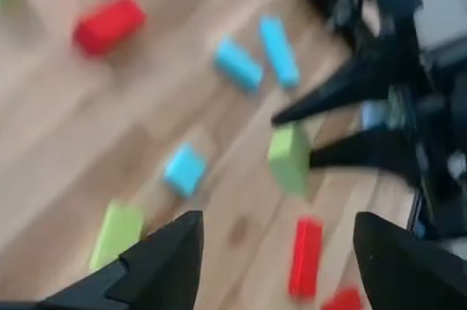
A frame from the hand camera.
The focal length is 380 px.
Suppose the yellow-green block located at (289, 152) is dragged straight away from the teal cube located at (185, 167). Which way does it move in the camera's view, right or left?
Right
If a sonar at the camera pinged, whose echo would come back last, the teal cube located at (185, 167) or the yellow-green block located at (289, 152)?
The teal cube
Suppose the yellow-green block located at (289, 152) is pushed on its left side, camera view. Does it slide toward the teal cube located at (185, 167)?
No
With two side-by-side cameras at this spot, which would have the bigger pixel offset between views: the yellow-green block located at (289, 152) or the teal cube located at (185, 167)?
The yellow-green block
